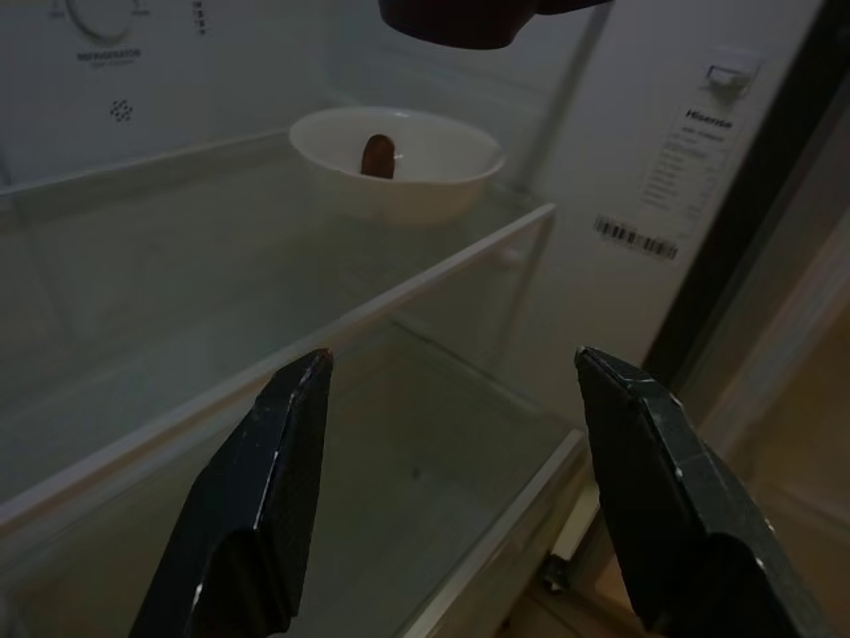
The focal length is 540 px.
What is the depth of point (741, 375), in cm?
40.5
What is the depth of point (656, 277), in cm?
41.7
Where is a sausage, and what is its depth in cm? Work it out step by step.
Location: (377, 154)
Endpoints: (362, 153), (394, 158)
Size in the image = √((394 − 362)² + (158 − 153)²) = 32 px
Actual size ≈ 2.3 cm
Depth = focal length × actual size / size in the image = 540 × 2.3 / 32 = 38.8 cm
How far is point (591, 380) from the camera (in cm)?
9.9
